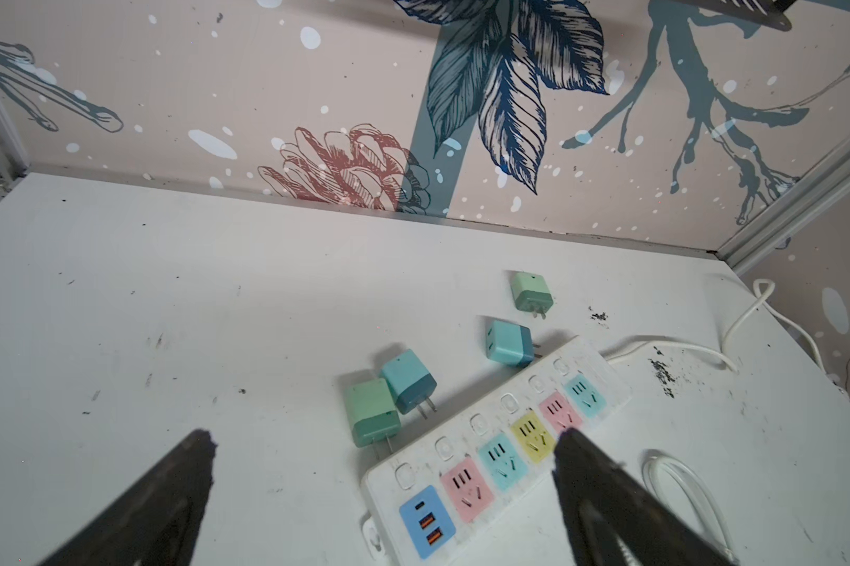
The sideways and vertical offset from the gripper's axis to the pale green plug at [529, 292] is 19.7 centimetres right and 17.0 centimetres down.
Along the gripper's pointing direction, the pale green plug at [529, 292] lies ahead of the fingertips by 32.0 centimetres.
